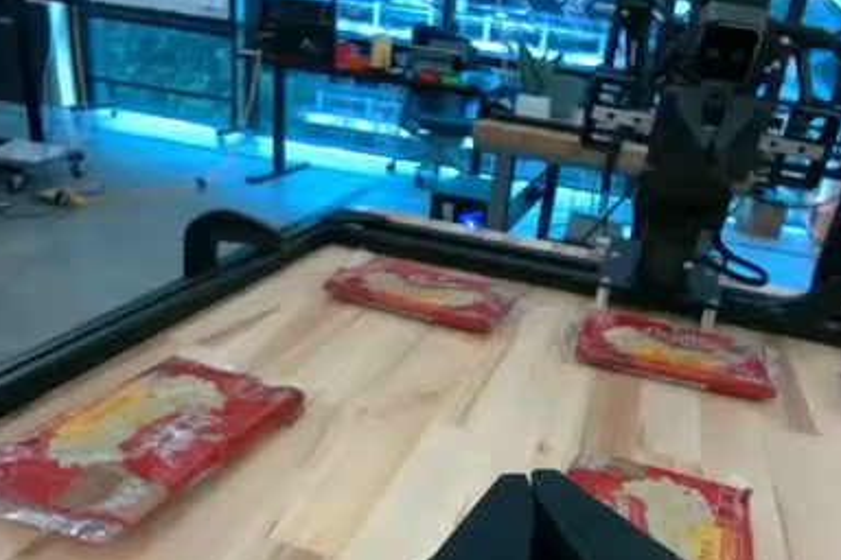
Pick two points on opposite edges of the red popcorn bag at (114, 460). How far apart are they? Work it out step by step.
True span ≈ 16.4 cm
Edges: (5, 517), (264, 384)
Span in pixels = √((264 - 5)² + (517 - 384)²) = 291 px
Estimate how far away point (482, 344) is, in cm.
60.3
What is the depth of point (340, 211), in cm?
84.9
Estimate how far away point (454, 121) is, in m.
3.836
